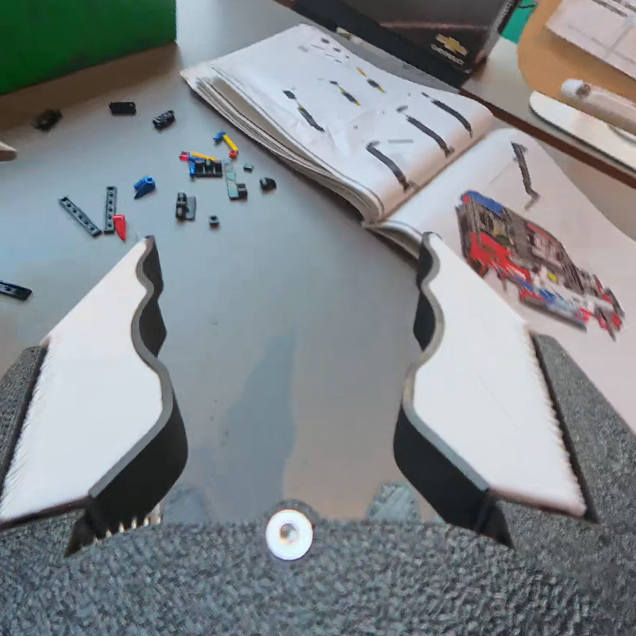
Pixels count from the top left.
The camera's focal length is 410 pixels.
(1) Depth reading at the spot at (x=31, y=429), in mm?
Solution: 68
(2) Which is more close to camera, the spot at (x=196, y=334) or the spot at (x=480, y=439)?
Solution: spot at (x=480, y=439)
(3) I'd like to know the distance between the spot at (x=369, y=285) and the spot at (x=480, y=439). In mm, please.
Solution: 262
(4) From the camera, how far is the spot at (x=525, y=427), in mm?
Solution: 75
(5) Let me know the depth of the spot at (x=119, y=213). In mm, please.
Solution: 316
(6) camera to the spot at (x=478, y=493) distance pls
In mm, please.
Solution: 66
